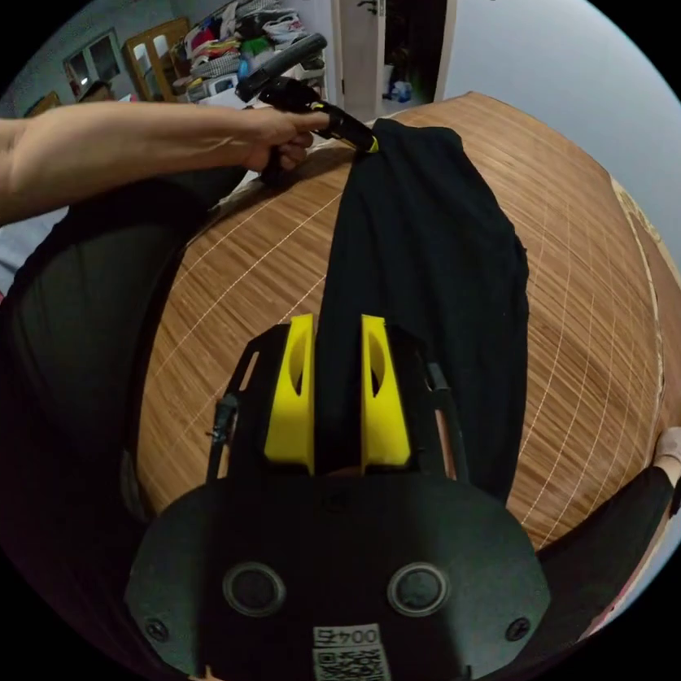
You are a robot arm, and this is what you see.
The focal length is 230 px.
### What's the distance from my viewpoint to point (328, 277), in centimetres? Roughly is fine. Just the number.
37

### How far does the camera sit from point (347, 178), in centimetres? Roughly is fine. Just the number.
46

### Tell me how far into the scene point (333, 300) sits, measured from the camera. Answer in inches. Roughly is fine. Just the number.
14

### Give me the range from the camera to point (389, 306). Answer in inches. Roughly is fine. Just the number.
14

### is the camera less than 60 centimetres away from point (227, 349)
yes

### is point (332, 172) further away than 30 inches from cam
no

